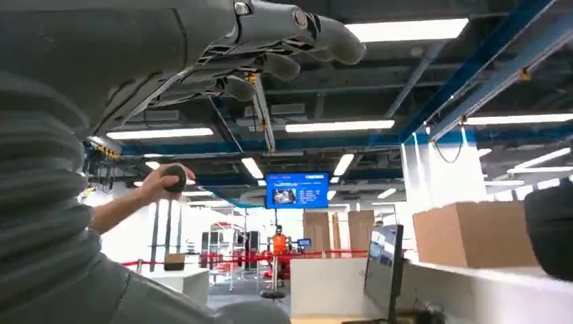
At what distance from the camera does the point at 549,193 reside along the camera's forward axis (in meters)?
0.324
